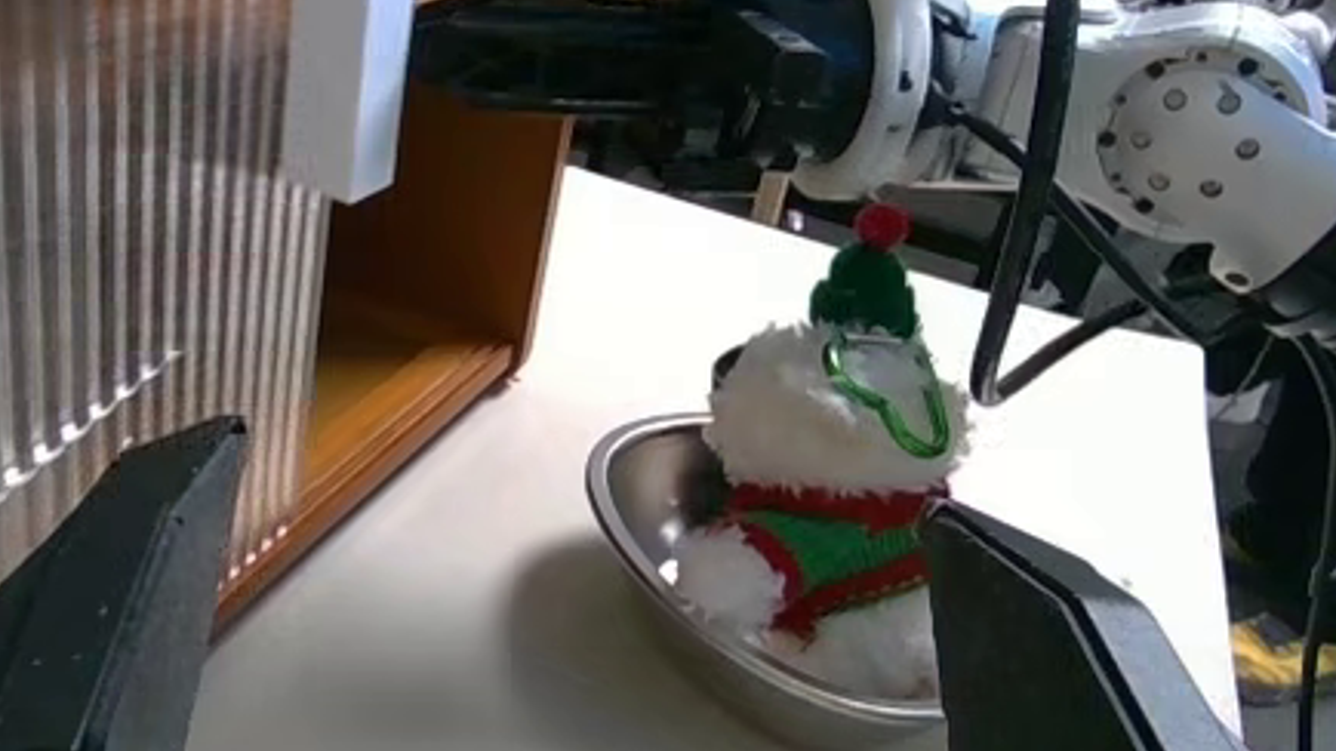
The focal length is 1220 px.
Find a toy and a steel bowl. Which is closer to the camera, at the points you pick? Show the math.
Toy: pixel (838, 429), depth ~ 31.7 cm
Steel bowl: pixel (654, 469), depth ~ 38.9 cm
Comparison: 31.7 < 38.9
Closer to the camera: toy
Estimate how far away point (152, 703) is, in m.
0.079
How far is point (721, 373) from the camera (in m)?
0.346
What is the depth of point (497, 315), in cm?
46.5
